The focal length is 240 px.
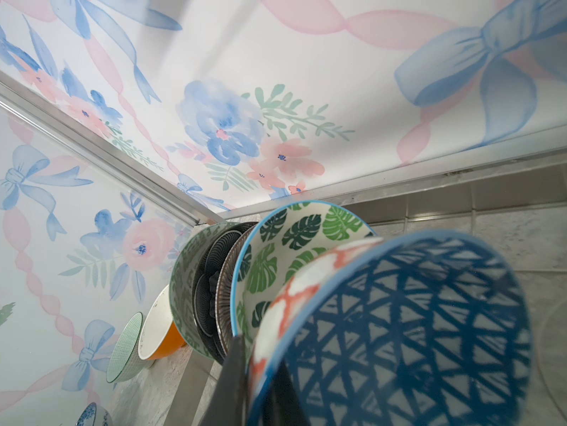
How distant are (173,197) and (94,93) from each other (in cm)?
30.9

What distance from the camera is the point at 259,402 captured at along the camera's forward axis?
61 millimetres

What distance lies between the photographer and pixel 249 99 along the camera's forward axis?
0.29m

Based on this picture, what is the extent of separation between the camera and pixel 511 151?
0.747ft

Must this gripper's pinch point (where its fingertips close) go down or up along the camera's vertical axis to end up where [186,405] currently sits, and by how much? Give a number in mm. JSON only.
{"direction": "down", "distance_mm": 130}

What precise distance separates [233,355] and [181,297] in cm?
13.5

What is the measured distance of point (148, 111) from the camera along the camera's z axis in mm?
374

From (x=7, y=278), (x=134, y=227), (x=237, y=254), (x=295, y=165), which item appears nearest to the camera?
(x=237, y=254)

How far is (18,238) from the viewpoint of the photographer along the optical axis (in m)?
0.44

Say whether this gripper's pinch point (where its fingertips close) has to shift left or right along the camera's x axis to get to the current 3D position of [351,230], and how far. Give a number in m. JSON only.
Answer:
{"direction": "right", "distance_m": 0.060}

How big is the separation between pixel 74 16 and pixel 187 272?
338mm

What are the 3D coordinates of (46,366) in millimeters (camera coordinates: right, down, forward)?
(-515, 315, 456)

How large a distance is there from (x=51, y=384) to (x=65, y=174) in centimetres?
44.4

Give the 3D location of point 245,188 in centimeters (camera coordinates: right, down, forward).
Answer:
(-8.0, -4.5, 47.1)

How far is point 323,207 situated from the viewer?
16.9cm

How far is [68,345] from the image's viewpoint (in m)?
0.49

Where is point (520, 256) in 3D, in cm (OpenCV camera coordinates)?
(15.3, 2.6, 17.7)

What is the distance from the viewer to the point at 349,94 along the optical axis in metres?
0.25

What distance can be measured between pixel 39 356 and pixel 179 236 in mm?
390

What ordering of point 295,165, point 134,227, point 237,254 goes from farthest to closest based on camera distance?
1. point 134,227
2. point 295,165
3. point 237,254

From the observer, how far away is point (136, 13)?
0.24 metres

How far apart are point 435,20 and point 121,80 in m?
0.39

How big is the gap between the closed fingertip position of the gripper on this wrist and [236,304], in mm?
31

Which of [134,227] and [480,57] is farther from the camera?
[134,227]

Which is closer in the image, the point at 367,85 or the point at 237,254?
the point at 237,254

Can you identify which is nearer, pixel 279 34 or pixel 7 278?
pixel 279 34

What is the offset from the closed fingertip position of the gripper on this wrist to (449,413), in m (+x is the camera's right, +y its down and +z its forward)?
(0.090, 0.037, 0.029)
